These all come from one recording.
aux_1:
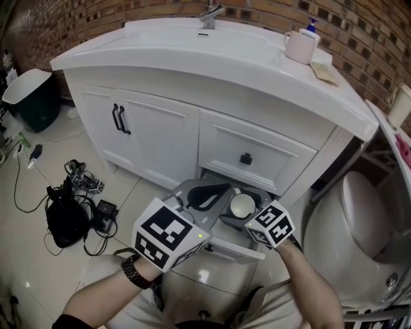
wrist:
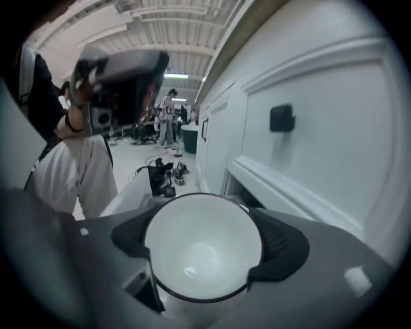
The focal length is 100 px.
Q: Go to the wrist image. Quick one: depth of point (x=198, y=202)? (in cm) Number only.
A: 8.1
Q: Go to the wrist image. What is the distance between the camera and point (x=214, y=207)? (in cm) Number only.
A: 8.1
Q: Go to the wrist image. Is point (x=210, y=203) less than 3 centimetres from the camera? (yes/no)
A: no
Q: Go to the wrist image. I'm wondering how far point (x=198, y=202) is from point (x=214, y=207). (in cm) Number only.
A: 1.5
